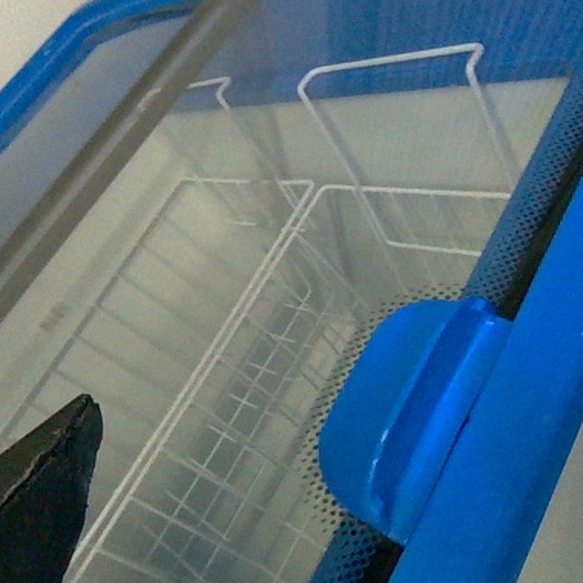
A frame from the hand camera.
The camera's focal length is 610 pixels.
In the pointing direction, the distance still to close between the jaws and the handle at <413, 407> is 2 in.
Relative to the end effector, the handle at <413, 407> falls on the right.
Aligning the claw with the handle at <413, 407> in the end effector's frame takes 1 in right and 2 in down.
